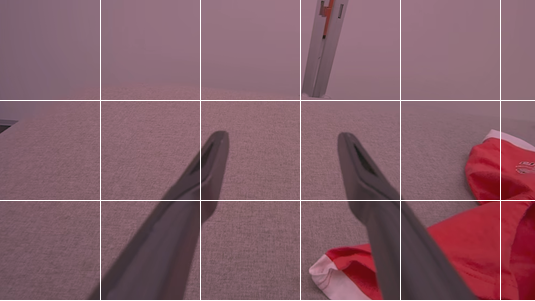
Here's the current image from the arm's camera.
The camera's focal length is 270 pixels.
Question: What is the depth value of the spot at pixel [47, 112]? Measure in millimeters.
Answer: About 359 mm

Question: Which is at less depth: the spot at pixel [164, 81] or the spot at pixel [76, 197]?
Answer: The spot at pixel [76, 197]

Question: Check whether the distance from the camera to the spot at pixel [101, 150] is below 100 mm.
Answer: No

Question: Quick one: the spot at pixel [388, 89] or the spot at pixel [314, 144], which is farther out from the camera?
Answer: The spot at pixel [388, 89]

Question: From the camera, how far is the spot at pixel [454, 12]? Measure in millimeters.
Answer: About 660 mm

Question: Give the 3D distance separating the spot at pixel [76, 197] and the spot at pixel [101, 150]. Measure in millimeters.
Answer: About 71 mm

